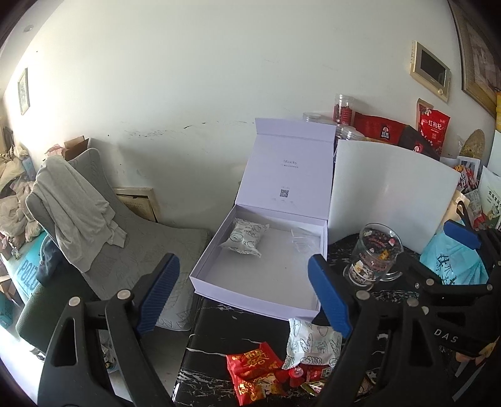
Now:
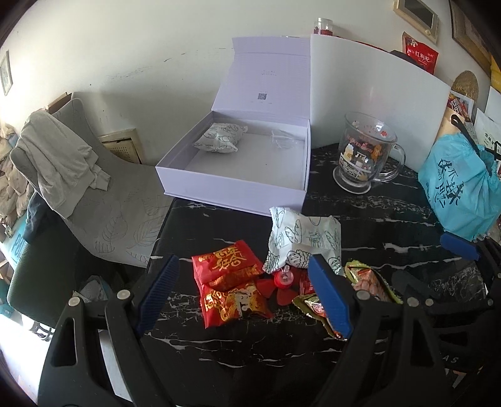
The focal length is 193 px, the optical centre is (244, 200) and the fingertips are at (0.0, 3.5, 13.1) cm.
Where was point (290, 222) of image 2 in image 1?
[304, 334]
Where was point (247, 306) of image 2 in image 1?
[269, 391]
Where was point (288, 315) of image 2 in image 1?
[297, 392]
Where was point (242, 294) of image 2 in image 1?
[266, 383]
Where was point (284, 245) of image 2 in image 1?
[298, 352]
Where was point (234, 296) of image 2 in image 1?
[261, 386]
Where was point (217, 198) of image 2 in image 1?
[244, 305]
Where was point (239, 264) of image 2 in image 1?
[264, 362]
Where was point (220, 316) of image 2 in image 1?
[250, 398]
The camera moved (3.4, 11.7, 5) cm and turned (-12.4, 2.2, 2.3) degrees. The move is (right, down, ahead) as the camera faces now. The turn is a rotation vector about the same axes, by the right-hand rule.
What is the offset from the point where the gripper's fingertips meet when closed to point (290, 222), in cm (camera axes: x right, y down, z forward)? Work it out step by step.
In image 1: (304, 334)
Lens distortion: too large to triangulate
Depth ≈ 21.3 cm
Right of the camera = (x - centre x) · depth / focal length = (290 - 244) · 21.3 / 193 = 5.1 cm
Down from the camera = (y - centre y) · depth / focal length = (222 - 200) · 21.3 / 193 = 2.4 cm
From the fingertips = (right, down, depth) - fingertips = (5.1, 2.4, 21.3) - (0.0, 3.5, 13.1) = (5.1, -1.1, 8.2) cm
Between the fingers? no
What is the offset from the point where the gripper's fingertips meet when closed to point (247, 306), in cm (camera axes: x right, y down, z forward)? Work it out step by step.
In image 1: (269, 391)
Lens distortion: too large to triangulate
Depth ≈ 16.8 cm
Right of the camera ≈ 0.3 cm
Down from the camera ≈ 10.3 cm
From the fingertips = (right, down, depth) - fingertips = (0.3, 10.3, 16.8) - (0.0, 3.5, 13.1) = (0.3, 6.8, 3.7) cm
Between the fingers? no
